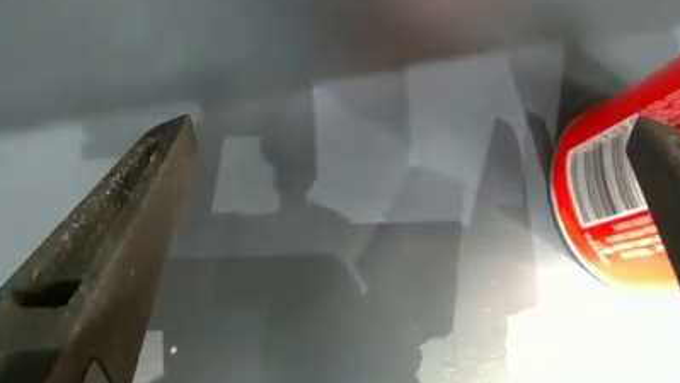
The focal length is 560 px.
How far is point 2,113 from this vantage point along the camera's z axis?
0.496 ft

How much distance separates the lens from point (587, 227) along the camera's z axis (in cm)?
15.2

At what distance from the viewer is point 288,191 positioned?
0.16 meters

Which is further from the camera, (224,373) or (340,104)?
(340,104)

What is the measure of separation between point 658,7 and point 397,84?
10.9 centimetres

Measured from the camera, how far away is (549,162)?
171 millimetres

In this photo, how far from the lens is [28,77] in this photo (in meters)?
0.15

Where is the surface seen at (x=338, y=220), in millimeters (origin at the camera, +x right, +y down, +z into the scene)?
(0, 8, 157)

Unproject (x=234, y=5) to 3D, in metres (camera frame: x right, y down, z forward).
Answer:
(-0.032, -0.056, 0.167)

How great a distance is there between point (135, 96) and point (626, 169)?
0.13 metres

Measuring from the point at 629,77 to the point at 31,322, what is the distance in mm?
186

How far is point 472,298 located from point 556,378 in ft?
0.11

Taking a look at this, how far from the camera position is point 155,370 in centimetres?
14.2

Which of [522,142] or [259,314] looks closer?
[259,314]

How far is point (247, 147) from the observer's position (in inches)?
6.23

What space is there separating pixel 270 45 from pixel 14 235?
85 mm

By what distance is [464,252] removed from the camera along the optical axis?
0.526 feet

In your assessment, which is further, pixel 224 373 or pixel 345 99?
pixel 345 99

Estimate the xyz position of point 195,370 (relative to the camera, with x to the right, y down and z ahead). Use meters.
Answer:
(-0.036, 0.045, 0.144)

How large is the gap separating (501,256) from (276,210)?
0.07m

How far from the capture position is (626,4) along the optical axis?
0.633 feet
